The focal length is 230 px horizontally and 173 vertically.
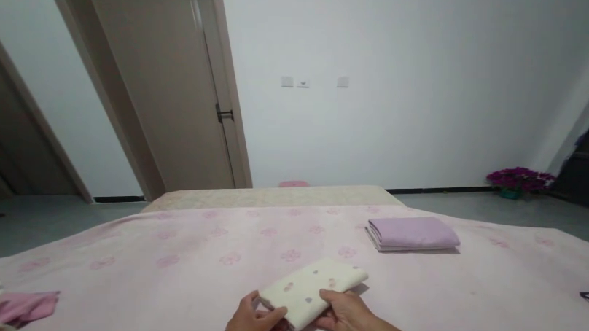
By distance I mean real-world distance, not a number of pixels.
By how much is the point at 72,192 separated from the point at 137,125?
3.179 ft

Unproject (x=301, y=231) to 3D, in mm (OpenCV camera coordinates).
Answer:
(20, 265, 661)

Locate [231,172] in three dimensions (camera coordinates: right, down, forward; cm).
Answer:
(-57.8, 9.9, 225.4)

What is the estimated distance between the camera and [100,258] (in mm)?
597

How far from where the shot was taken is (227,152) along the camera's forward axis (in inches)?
86.21

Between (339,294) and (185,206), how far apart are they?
787mm

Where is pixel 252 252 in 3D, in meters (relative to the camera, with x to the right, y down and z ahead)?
(-0.111, 0.302, 0.571)

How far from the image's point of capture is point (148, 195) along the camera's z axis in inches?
86.29

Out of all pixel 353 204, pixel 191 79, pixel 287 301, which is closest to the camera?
pixel 287 301

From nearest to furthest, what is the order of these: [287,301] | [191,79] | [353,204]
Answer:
[287,301] → [353,204] → [191,79]

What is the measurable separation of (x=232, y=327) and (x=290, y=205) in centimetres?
59.0

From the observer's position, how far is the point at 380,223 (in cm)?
58.4

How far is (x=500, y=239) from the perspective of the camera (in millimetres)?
574

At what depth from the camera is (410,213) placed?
77.7cm

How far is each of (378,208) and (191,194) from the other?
2.710 feet

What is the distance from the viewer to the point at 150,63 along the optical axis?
74.69 inches

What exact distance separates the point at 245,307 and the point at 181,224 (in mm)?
520

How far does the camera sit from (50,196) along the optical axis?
2117 mm

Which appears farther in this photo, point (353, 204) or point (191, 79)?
point (191, 79)

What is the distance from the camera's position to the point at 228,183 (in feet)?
7.494

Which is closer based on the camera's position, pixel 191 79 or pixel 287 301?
pixel 287 301

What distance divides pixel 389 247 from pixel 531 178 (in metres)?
2.452

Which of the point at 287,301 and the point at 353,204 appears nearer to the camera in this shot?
the point at 287,301
